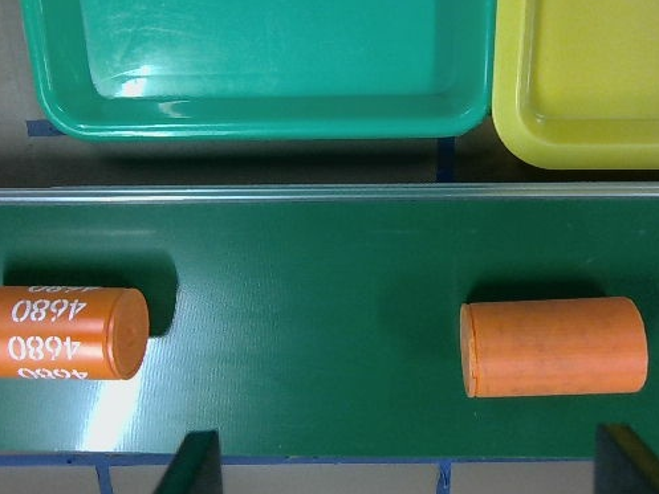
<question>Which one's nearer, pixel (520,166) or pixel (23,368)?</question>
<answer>pixel (23,368)</answer>
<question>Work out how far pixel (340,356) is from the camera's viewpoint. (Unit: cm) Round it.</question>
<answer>approximately 33 cm</answer>
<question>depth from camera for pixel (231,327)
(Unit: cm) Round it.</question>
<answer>approximately 33 cm</answer>
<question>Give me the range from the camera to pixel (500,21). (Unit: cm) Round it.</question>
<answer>approximately 30 cm</answer>
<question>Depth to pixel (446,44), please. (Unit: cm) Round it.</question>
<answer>approximately 33 cm</answer>
